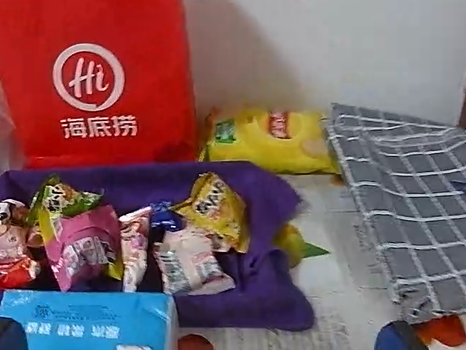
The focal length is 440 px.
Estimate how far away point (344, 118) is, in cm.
58.7
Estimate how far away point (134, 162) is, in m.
0.54
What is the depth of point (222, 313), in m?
0.38
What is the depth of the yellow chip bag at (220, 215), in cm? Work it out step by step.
Physical size: about 5.2 cm
Edge pixels: (204, 233), (239, 196)
Size in pixels = sqrt((239 - 204)^2 + (233 - 196)^2) = 51 px
Depth = focal length * physical size / size in pixels = 440 * 5.2 / 51 = 44.9 cm
